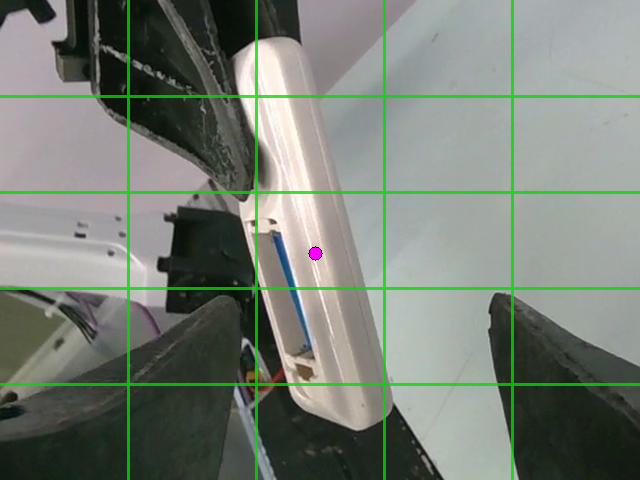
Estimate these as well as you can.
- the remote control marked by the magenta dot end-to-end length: 124 mm
